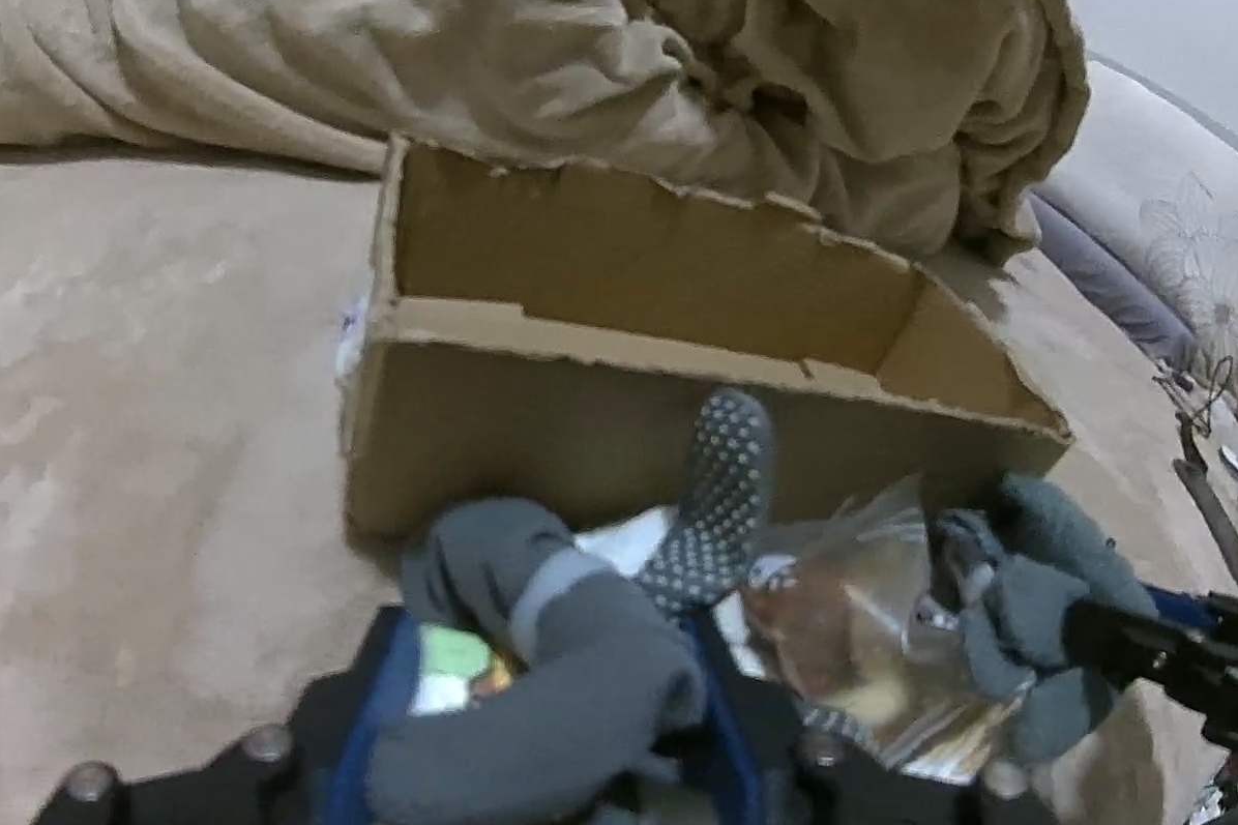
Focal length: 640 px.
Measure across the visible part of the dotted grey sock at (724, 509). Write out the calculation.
Actual size ≈ 1.8 cm
Endpoints: (682, 493), (762, 523)
Size in the image = √((762 − 682)² + (523 − 493)²) = 85 px
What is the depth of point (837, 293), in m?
0.261
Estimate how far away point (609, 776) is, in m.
0.085
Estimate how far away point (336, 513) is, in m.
0.165
